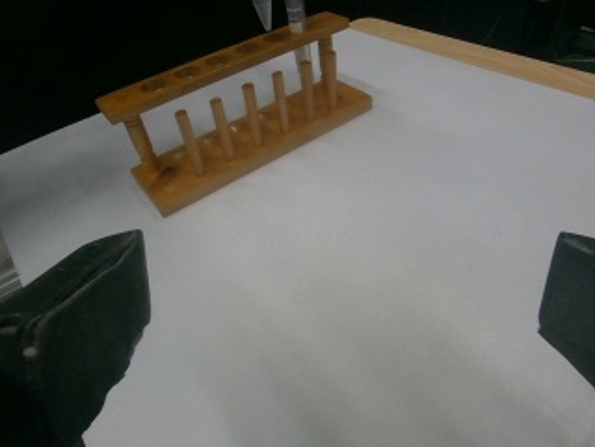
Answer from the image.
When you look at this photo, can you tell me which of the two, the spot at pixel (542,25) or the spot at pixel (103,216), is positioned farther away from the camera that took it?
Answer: The spot at pixel (542,25)
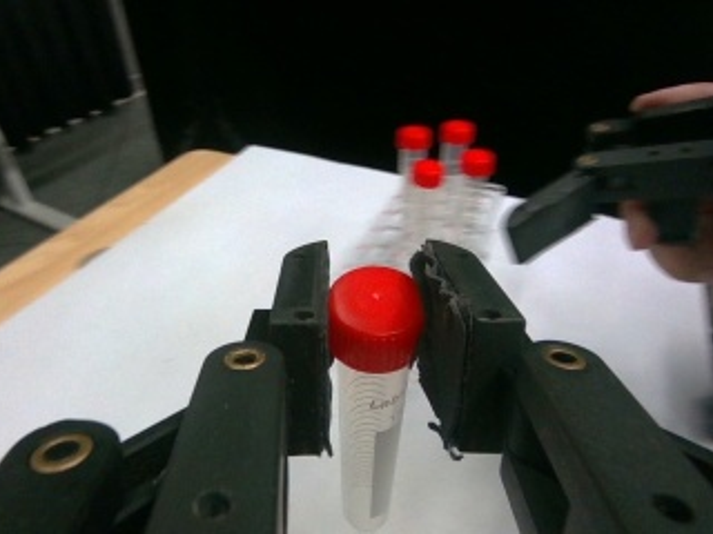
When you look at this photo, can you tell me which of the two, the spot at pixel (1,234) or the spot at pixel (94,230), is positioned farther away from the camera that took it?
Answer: The spot at pixel (1,234)
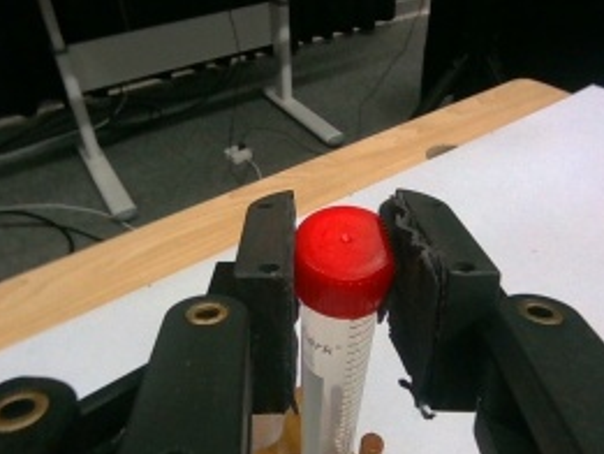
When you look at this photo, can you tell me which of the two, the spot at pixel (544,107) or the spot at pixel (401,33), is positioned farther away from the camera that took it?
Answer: The spot at pixel (401,33)
